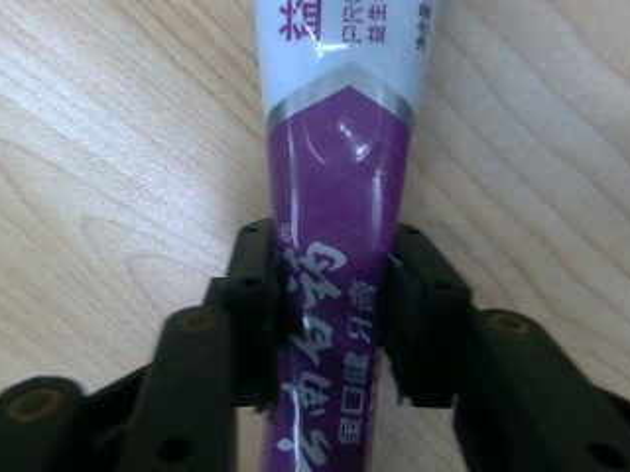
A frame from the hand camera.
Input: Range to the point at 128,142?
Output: around 102 mm
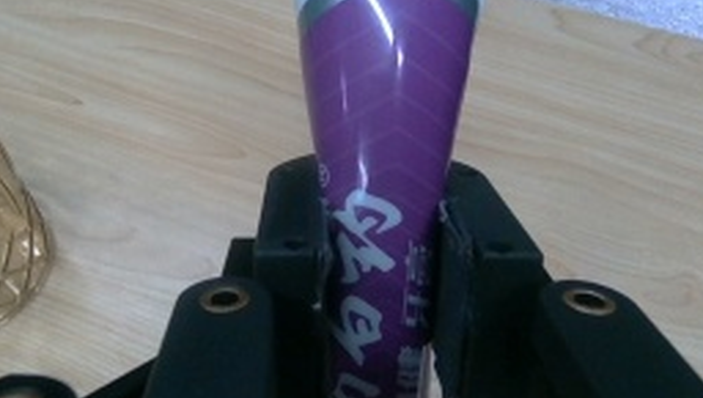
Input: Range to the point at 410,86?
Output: around 82 mm
